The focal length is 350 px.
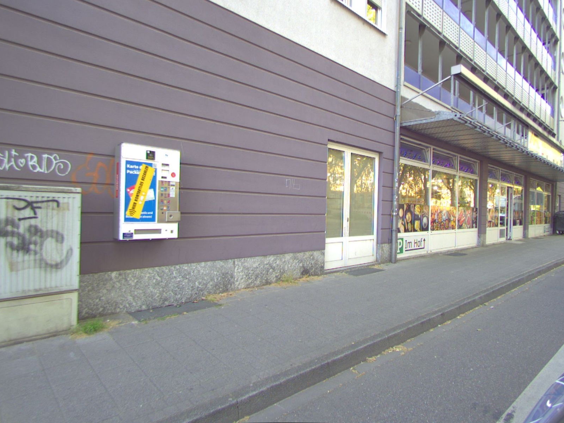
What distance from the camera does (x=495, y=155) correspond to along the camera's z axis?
41.9 feet

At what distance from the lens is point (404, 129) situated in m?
8.46

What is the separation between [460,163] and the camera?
13.1 meters

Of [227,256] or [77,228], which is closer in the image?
[77,228]

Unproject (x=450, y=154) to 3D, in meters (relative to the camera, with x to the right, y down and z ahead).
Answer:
(5.45, -1.77, 11.22)

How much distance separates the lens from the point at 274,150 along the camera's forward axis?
5.60 meters

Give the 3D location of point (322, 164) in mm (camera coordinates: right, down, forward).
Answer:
(746, -834, 6418)

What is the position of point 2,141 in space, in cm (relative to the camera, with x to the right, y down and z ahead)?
(-264, -63, 333)

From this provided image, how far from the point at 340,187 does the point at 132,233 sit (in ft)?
14.2

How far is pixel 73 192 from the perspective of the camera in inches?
136

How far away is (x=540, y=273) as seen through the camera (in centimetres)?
826

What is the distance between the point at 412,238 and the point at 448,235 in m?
2.26

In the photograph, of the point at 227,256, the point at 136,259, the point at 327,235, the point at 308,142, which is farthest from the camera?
the point at 327,235

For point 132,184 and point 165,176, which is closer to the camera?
point 132,184

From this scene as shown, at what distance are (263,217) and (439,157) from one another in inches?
337

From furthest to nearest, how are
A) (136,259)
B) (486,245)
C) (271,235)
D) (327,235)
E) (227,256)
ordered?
1. (486,245)
2. (327,235)
3. (271,235)
4. (227,256)
5. (136,259)

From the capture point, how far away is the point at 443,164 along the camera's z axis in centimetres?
1239

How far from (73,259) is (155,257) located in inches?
39.6

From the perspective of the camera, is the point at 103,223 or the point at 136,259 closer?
the point at 103,223

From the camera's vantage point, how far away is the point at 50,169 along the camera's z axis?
361 cm

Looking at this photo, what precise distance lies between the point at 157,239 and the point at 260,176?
185 cm

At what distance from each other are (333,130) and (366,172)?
5.00 ft

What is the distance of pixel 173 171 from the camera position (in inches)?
165
